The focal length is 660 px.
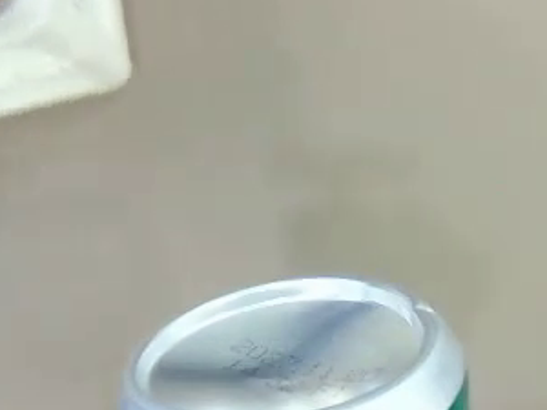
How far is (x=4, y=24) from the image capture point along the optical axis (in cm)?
25.5

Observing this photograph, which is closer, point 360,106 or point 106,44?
point 106,44

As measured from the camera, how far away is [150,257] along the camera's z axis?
45.1 centimetres

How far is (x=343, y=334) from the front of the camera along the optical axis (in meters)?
0.101

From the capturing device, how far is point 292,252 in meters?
0.449

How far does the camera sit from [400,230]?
448mm

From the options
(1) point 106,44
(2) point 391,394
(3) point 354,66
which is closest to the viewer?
(2) point 391,394

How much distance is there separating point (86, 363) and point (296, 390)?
396mm

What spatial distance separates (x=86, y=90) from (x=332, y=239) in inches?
7.73

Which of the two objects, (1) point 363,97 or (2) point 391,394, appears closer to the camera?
(2) point 391,394

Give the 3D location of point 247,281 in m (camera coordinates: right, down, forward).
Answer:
(-0.018, 0.052, 0.449)

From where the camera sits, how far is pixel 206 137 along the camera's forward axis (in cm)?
44.9

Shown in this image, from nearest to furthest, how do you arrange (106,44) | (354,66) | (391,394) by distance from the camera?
(391,394) → (106,44) → (354,66)

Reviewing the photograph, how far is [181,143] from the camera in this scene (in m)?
0.450

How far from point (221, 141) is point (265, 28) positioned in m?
0.085

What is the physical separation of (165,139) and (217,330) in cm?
35.6

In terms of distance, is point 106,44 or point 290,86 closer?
point 106,44

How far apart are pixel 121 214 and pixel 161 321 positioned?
0.080 metres

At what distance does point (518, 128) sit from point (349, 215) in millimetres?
138

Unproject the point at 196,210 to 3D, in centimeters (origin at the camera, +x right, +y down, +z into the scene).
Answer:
(-5.3, 0.3, 45.0)

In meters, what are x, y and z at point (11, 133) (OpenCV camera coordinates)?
(-0.188, -0.055, 0.451)

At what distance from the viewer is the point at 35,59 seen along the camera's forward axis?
33.6cm

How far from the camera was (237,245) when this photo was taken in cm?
45.0
